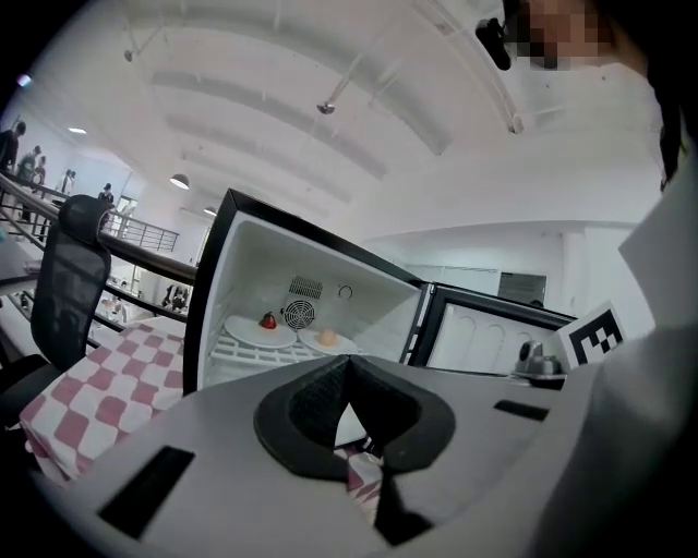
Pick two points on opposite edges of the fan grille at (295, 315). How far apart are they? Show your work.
Physical span ≈ 7.4 cm
Endpoints: (285, 317), (313, 312)
Apparent span = √((313 - 285)² + (317 - 312)²) = 28 px
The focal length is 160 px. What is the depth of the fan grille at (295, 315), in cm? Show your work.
Depth = focal length · physical span / apparent span = 160 · 7.4 / 28 = 42.3 cm
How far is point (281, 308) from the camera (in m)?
0.40
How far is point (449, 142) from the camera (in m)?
1.83
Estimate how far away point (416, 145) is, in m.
2.15
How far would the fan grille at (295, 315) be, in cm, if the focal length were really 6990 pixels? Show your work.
Depth = focal length · physical span / apparent span = 6990 · 7.4 / 28 = 1847.4 cm
